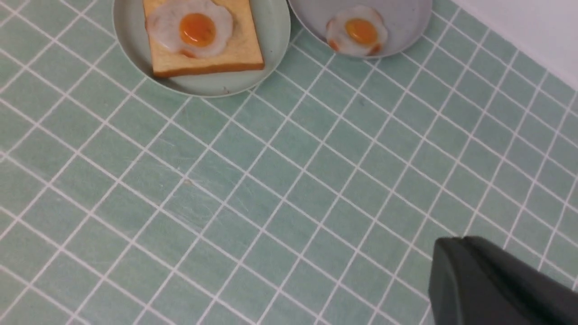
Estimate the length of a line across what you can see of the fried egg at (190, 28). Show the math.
Physical size ≈ 8.8 cm
Opposite edges: (146, 28), (232, 28)
Apparent size = 232 − 146 = 86 px
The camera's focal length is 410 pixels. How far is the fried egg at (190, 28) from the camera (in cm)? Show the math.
Distance from the camera = focal length × physical size / apparent size = 410 × 8.8 / 86 = 42.0 cm
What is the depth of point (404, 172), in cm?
47.6
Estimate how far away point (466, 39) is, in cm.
54.2
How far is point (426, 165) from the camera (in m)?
0.484
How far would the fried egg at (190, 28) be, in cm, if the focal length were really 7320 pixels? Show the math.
Distance from the camera = focal length × physical size / apparent size = 7320 × 8.8 / 86 = 749.0 cm
